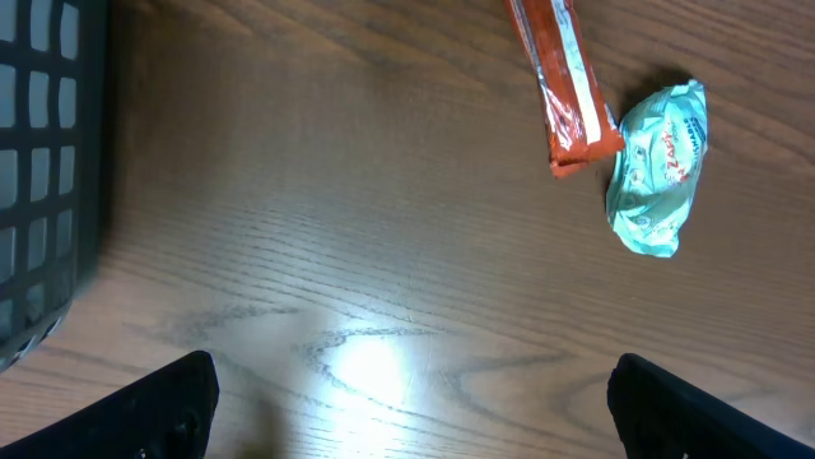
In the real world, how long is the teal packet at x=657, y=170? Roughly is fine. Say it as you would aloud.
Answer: twelve centimetres
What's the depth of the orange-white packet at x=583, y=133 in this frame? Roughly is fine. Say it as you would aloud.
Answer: twenty-seven centimetres
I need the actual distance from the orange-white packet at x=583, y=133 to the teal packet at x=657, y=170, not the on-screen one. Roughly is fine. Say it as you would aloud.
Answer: six centimetres
